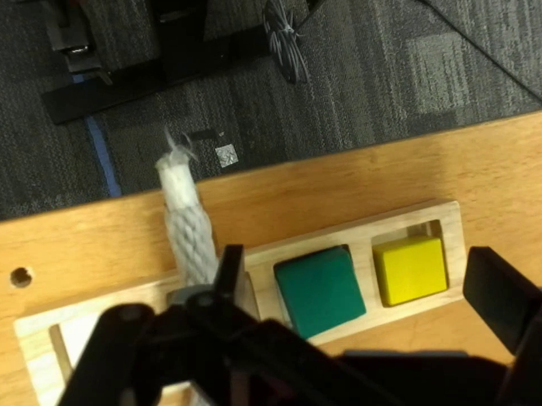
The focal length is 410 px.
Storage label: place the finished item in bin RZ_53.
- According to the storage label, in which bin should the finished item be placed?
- Bin RZ_53
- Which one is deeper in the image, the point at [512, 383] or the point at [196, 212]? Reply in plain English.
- Of the point at [196, 212] and the point at [512, 383], the camera is farther from the point at [196, 212].
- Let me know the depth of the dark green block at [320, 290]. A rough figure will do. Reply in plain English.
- The dark green block at [320, 290] appears at a camera distance of 0.19 m.
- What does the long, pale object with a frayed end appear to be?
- It appears to be a piece of thick rope.
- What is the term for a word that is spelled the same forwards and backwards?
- A palindrome
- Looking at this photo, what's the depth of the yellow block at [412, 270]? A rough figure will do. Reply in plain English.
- The depth of the yellow block at [412, 270] is 0.21 m.
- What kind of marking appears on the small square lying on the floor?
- A black-and-white QR-style code
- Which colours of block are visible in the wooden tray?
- Green and yellow
